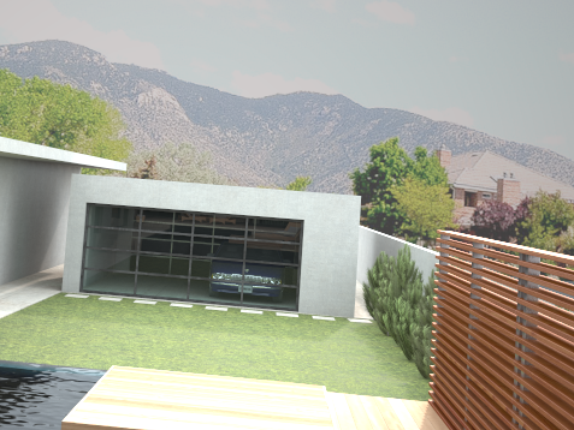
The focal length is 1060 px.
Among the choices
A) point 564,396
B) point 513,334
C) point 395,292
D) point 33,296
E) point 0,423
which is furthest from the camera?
point 33,296

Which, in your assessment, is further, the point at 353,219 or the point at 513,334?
the point at 353,219

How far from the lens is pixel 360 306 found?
27.7 meters

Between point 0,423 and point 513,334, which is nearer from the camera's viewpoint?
point 513,334

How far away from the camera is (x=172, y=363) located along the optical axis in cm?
1607

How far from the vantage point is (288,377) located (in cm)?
1581

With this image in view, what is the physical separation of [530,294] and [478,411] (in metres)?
2.02

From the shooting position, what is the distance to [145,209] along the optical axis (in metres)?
25.1

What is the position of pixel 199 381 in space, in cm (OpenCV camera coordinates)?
(-81, 150, 988)

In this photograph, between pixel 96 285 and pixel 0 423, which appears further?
pixel 96 285

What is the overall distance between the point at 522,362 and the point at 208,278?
17.9 meters

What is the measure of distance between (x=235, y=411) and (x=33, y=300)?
14594 millimetres

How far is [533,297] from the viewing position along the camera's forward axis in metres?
7.59

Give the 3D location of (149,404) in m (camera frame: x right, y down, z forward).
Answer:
(-1.10, 1.50, 8.65)

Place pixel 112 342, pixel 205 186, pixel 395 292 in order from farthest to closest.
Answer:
pixel 205 186, pixel 395 292, pixel 112 342

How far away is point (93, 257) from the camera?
2514 centimetres

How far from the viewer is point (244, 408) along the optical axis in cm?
885

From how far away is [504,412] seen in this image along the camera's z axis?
8176 millimetres

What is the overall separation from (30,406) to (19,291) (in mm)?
15371

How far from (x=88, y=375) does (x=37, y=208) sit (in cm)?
1818

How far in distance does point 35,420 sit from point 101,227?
54.3 ft

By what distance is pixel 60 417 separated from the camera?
899cm

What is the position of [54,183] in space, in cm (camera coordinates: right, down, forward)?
(-671, -88, 3044)
